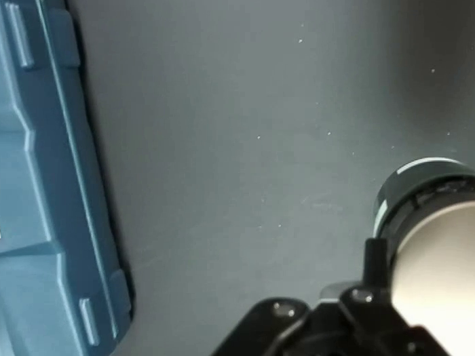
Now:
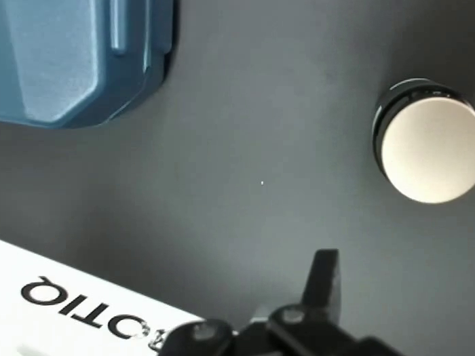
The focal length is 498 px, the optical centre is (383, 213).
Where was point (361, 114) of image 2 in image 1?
hidden
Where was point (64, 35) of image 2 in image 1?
[60, 348]
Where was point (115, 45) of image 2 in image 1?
[91, 342]
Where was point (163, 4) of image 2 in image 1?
[119, 288]
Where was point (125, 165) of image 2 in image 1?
out of view
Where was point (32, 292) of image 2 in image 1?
out of view
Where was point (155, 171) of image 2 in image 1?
out of view
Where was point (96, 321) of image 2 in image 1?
out of view
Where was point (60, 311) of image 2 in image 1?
out of view
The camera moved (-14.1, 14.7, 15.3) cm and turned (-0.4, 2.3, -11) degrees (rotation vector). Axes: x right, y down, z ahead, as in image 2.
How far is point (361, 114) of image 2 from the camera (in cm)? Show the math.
In image 1: hidden, so can't triangulate
Estimated depth ≈ 35.9 cm
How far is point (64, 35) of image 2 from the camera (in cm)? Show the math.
In image 1: (60, 348)
Lens distortion: small
Corrected for the turn = (60, 348) rotated by (0.4, -2.3, 11) degrees = (11, 280)
Disparity in y = 280 - 35 = 245 px
Pixels from centre = 280 - 213 = 67 px
Depth = (focal length * move down - pixels from centre * move ahead) / disparity = (498 * 14.7 - 67 * 15.3) / 245 = (7320.6 - 1025.1) / 245 = 6295.5 / 245 = 25.7 cm
